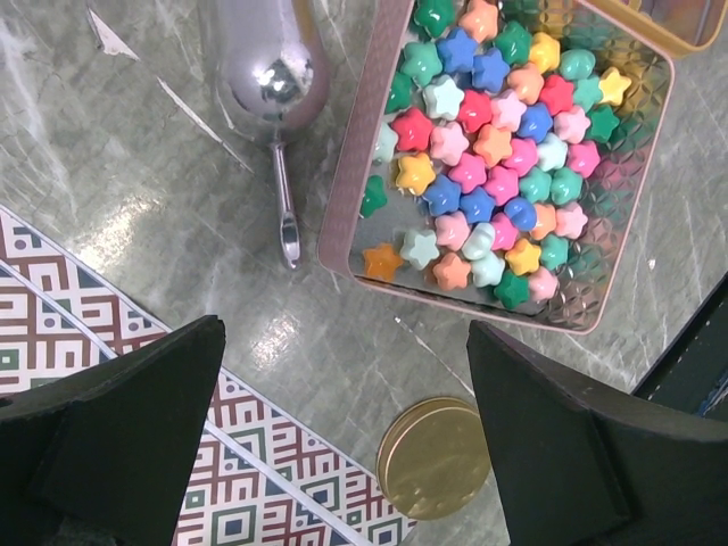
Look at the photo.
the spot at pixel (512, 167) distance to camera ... 27.3 cm.
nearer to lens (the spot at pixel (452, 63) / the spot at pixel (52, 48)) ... The spot at pixel (52, 48).
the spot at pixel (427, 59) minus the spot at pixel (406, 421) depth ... -4.8 cm.
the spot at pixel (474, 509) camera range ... 32.8 cm.
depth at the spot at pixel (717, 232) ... 36.7 cm.
